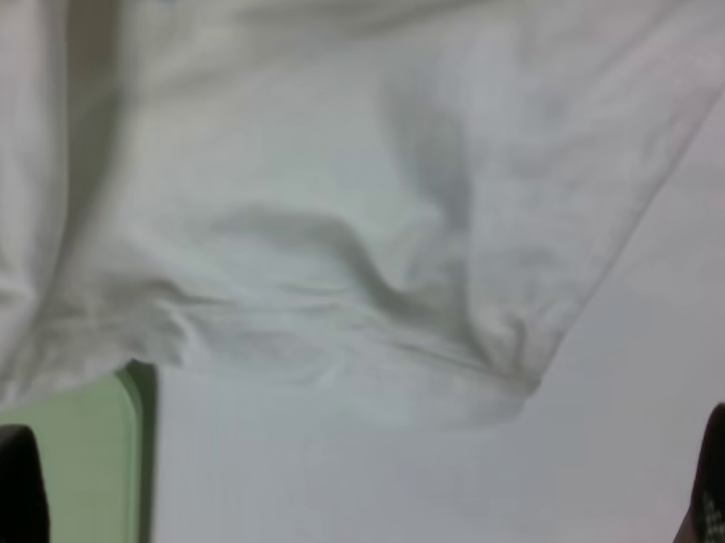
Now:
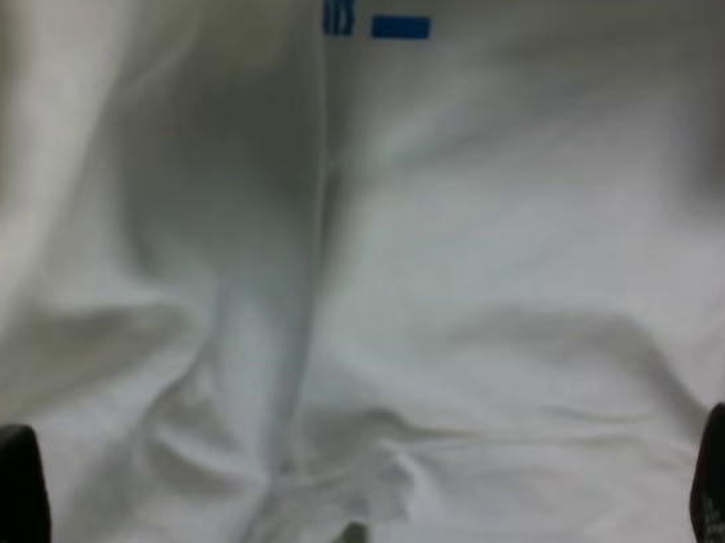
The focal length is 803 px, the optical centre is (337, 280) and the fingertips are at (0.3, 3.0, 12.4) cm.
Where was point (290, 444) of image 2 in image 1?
[80, 294]
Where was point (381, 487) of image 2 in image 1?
[157, 336]
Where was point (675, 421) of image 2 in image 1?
[367, 295]
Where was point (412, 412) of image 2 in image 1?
[185, 282]
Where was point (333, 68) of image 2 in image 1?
[106, 14]
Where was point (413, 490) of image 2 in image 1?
[185, 342]
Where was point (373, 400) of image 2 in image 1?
[156, 272]
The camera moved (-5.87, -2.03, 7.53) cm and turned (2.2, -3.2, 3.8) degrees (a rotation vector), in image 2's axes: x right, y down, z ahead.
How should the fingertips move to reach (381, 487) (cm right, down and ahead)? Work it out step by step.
Same point in image 1: (157, 336)
Lens distortion: small
Without the rotation = (157, 336) rotated by (-2.2, 3.2, -3.8) degrees = (208, 377)
Shift in x = 208 - 381 = -173 px
Pixels from centre = 208 - 337 = -129 px
Depth = (focal length * move right - pixels from centre * move ahead) / shift = (803 * (-5.87) - (-129) * 7.53) / (-173) = (-4713.61 - (-971.37)) / (-173) = -3742.24 / (-173) = 21.6 cm
Right of the camera = (x - centre x) * depth / focal length = (381 - 337) * 21.6 / 803 = 1.2 cm
Down from the camera = (y - centre y) * depth / focal length = (487 - 280) * 21.6 / 803 = 5.6 cm
Offset = (right, down, depth) - fingertips = (1.2, 5.6, 21.6) - (0.3, 3.0, 12.4) = (0.9, 2.6, 9.2) cm
Between the fingers? no
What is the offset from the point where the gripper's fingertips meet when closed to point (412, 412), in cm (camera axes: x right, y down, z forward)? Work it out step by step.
Same point in image 1: (185, 282)
Lens distortion: small
Without the rotation = (185, 282) rotated by (-2.2, 3.2, -3.8) degrees = (232, 321)
Shift in x = 232 - 412 = -180 px
Pixels from centre = 232 - 337 = -105 px
Depth = (focal length * move right - pixels from centre * move ahead) / shift = (803 * (-5.87) - (-105) * 7.53) / (-180) = (-4713.61 - (-790.65)) / (-180) = -3922.96 / (-180) = 21.8 cm
Right of the camera = (x - centre x) * depth / focal length = (412 - 337) * 21.8 / 803 = 2.0 cm
Down from the camera = (y - centre y) * depth / focal length = (412 - 280) * 21.8 / 803 = 3.6 cm
Offset = (right, down, depth) - fingertips = (2.0, 3.6, 21.8) - (0.3, 3.0, 12.4) = (1.7, 0.6, 9.4) cm
Between the fingers? no
